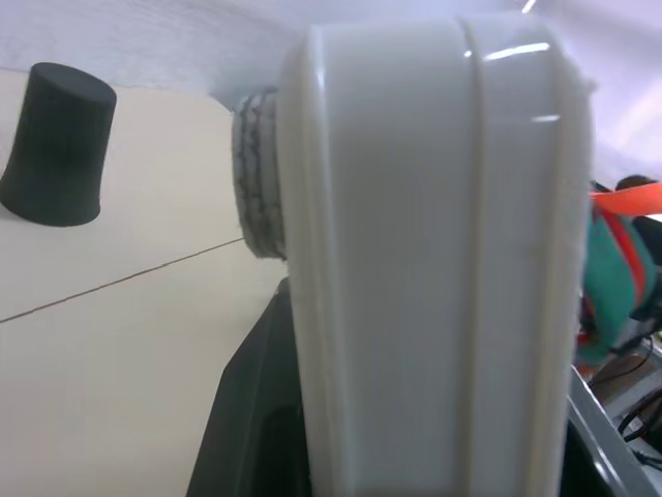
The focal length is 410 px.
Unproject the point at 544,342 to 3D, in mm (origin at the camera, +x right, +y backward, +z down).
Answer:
(33, -63, 14)

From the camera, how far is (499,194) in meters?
0.059

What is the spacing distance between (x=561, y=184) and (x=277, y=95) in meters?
0.043

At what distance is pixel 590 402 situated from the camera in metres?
0.073

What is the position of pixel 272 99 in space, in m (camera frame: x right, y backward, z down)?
(-0.009, -0.063, -0.023)

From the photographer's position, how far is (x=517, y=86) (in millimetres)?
56

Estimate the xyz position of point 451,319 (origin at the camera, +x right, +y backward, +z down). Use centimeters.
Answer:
(1.9, -6.3, 1.1)

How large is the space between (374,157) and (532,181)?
0.023 metres

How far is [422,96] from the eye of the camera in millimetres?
57

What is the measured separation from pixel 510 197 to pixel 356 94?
0.027 metres

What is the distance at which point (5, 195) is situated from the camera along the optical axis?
1.117 ft

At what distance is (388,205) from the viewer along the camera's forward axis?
0.195 ft

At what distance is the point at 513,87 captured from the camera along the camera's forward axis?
5.6 cm

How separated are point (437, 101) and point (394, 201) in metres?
0.015

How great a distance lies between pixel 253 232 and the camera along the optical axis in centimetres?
6.6

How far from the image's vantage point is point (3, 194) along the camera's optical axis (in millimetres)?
341

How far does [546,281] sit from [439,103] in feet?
0.102
